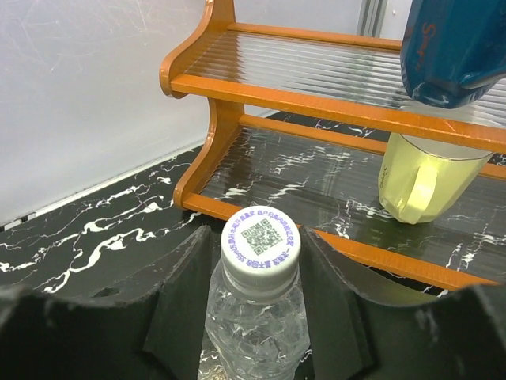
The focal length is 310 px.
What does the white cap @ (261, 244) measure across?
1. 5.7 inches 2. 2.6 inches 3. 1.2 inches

3

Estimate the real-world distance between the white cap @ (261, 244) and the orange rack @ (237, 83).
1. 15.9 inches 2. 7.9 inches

2

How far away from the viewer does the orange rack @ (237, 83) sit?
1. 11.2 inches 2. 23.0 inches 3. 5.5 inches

1

